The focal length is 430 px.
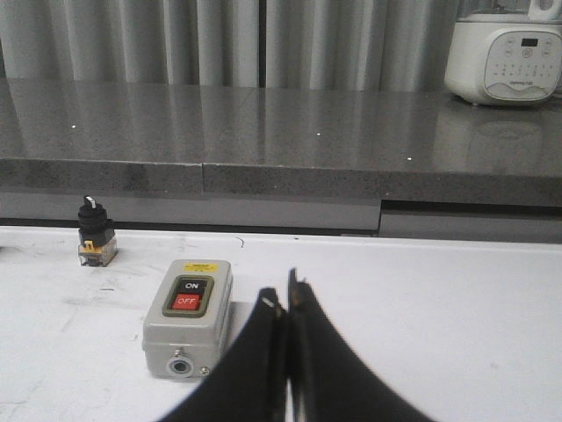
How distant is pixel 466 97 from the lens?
35.23 inches

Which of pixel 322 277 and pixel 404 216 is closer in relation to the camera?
pixel 322 277

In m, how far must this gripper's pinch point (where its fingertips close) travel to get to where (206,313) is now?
0.229

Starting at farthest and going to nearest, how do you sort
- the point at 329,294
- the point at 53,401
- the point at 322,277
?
the point at 322,277, the point at 329,294, the point at 53,401

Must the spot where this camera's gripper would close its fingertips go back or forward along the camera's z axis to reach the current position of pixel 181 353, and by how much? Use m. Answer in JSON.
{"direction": "forward", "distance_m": 0.208}

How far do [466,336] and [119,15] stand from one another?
3.369ft

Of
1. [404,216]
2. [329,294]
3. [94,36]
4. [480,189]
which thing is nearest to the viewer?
[329,294]

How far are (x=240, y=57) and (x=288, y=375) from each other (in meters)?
1.059

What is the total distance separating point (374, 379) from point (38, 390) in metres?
0.336

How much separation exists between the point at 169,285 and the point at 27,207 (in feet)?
1.029

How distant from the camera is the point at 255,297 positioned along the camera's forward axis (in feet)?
1.430

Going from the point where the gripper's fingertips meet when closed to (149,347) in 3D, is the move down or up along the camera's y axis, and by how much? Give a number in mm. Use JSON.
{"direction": "down", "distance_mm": 77}

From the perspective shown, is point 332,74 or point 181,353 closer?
point 181,353

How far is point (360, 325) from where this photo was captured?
15.75 inches

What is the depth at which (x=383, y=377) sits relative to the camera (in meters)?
0.343

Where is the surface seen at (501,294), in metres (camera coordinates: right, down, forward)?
(0.230, 0.096, 0.450)

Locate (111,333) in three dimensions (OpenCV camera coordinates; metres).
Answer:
(-0.146, 0.116, 0.382)

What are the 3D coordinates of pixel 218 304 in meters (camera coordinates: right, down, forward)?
(-0.048, 0.082, 0.342)

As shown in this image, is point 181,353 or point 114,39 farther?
point 114,39

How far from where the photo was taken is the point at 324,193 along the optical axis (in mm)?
528

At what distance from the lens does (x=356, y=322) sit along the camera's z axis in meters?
0.404

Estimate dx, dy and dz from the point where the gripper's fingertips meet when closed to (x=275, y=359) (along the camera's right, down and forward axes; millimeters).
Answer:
(-4, -3, -37)

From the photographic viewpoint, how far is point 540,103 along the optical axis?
0.860 meters

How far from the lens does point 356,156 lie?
56.2 centimetres

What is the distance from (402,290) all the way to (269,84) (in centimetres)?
76.7

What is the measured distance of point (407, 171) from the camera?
514 millimetres

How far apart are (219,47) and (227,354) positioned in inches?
42.89
